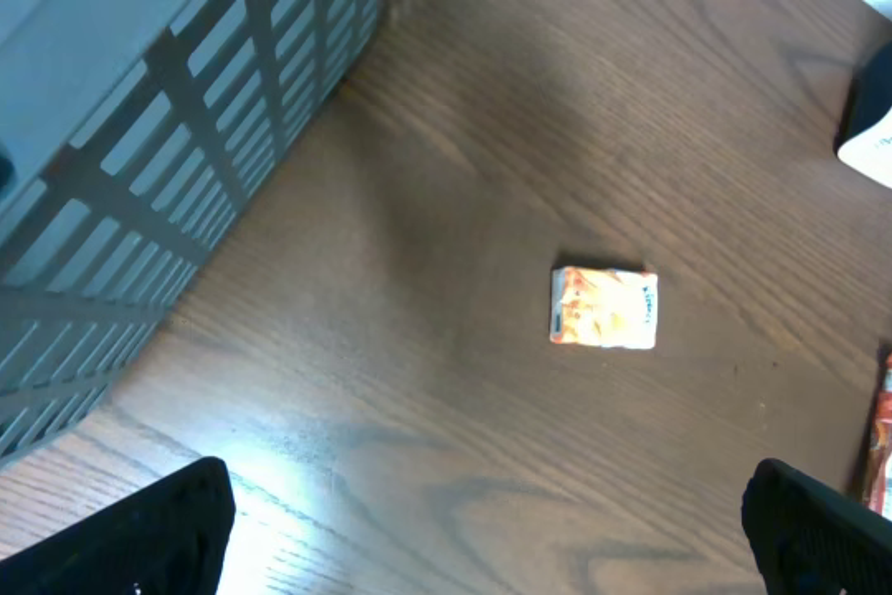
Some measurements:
| gripper tip distance to the grey slatted basket @ (91,253) (metres) | 0.161 |
